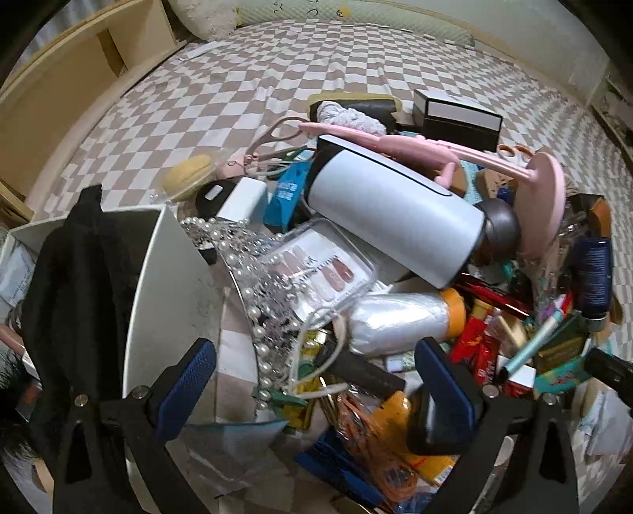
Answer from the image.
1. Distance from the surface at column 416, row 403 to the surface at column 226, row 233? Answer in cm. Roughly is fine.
17 centimetres.
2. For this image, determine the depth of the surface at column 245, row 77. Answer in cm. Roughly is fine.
33 centimetres.
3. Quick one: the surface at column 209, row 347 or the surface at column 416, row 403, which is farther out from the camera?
The surface at column 416, row 403.
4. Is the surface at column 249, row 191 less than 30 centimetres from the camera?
Yep.
